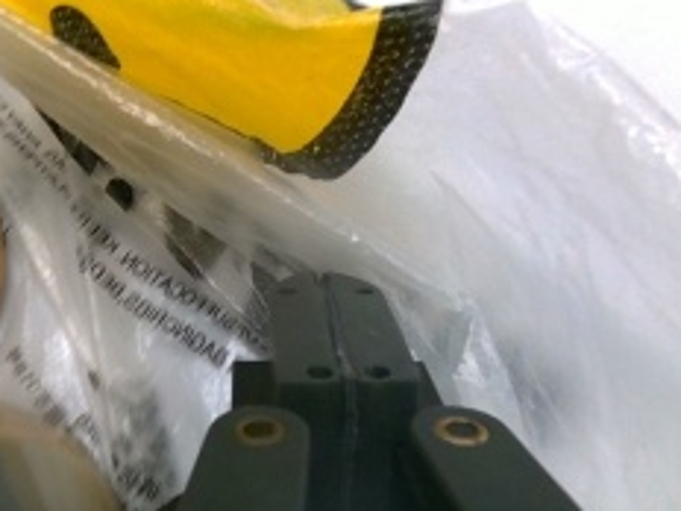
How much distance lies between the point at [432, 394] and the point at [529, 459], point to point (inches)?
Roughly 0.8 in.
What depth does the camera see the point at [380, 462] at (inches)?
Roughly 3.1 in.
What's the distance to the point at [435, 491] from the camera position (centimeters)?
Roughly 6.4 cm.
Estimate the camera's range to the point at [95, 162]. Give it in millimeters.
Roughly 118 mm.
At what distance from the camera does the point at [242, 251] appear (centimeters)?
Roughly 11.8 cm.
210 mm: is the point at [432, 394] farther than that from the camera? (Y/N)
N.
